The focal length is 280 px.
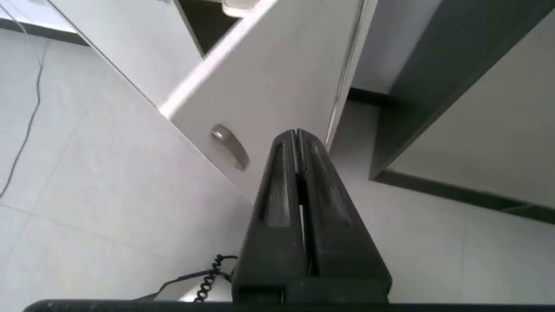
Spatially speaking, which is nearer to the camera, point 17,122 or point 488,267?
point 488,267

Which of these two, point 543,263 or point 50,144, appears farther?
point 50,144

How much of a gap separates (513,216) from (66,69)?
183.0cm

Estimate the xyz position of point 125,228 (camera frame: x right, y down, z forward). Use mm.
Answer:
(-567, 287, 1082)

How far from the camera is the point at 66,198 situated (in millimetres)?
1136

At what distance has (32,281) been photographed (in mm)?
1082

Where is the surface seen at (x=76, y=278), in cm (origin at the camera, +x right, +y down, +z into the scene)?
(-74.0, 47.3, 106.2)

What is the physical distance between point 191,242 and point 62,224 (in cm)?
53.6

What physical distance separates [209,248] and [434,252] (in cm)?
75.7

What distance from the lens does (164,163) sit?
1.111m

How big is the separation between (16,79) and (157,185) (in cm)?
88.0

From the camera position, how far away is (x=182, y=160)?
1.102 m

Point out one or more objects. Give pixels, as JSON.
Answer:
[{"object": "metal handle", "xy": [229, 146]}]

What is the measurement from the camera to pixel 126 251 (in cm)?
106.1

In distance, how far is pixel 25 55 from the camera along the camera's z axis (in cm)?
131.5

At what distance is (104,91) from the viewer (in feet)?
3.955

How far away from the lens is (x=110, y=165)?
3.733 ft
